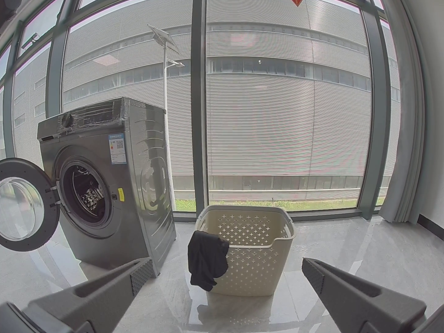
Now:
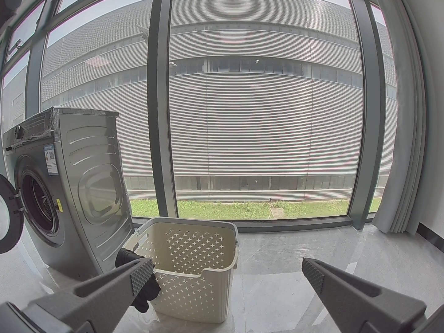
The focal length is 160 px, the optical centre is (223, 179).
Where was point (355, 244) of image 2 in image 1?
[365, 232]
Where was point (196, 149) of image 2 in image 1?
[231, 147]
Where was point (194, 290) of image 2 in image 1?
[259, 262]
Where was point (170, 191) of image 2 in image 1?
[205, 185]
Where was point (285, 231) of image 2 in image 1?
[306, 221]
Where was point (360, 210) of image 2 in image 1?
[368, 203]
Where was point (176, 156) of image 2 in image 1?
[212, 153]
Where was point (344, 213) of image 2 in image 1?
[354, 205]
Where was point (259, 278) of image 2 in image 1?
[293, 258]
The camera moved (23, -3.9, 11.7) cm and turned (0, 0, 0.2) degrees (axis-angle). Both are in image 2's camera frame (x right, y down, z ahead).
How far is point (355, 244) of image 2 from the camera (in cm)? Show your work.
Match in image 1: (365, 232)
Lens distortion: too large to triangulate
Depth ≈ 87.6 cm
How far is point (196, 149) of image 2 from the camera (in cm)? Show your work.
Match in image 1: (231, 147)
Lens distortion: small
With the camera's turn undone = (231, 147) rotated by (0, 0, -0.2) degrees = (231, 147)
Parallax in x = 231 - 196 = 35 px
Pixels from centre = 231 - 223 = 8 px
Depth = (focal length * move right - pixels from centre * move ahead) / parallax = (160 * 23 - 8 * 11.7) / 35 = (3680 - 93.6) / 35 = 3586.4 / 35 = 102.5 cm
